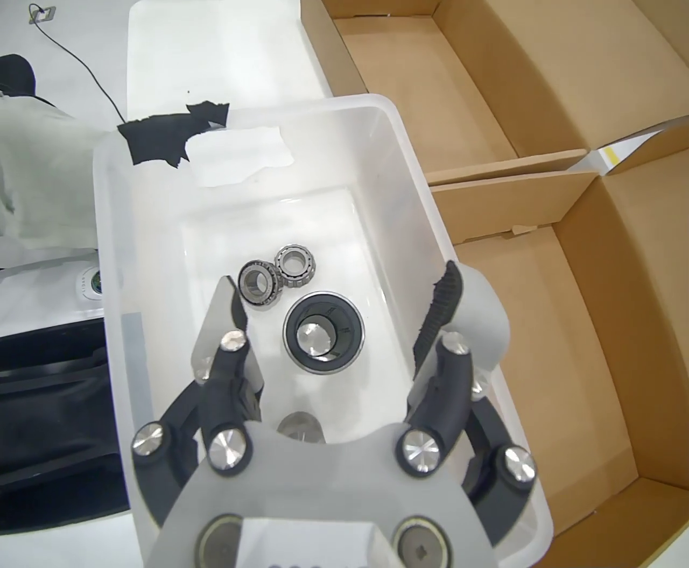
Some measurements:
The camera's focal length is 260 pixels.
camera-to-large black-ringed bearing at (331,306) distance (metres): 0.17
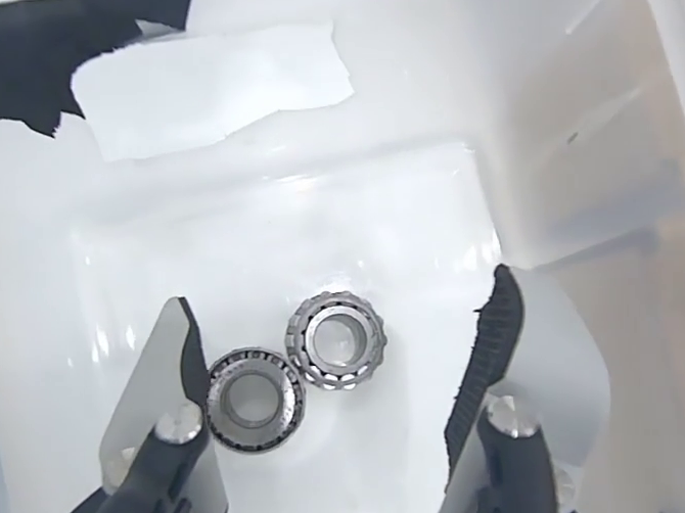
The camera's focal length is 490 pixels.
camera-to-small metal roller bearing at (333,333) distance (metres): 0.19
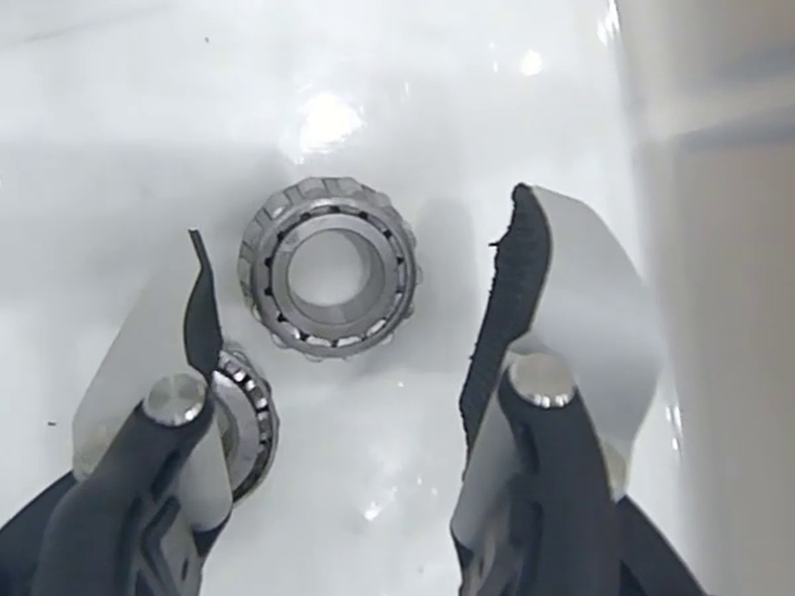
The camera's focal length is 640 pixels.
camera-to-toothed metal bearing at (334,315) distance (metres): 0.13
